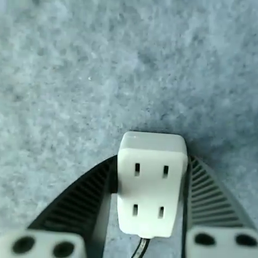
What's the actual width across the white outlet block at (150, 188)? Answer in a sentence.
My estimate is 28 mm.
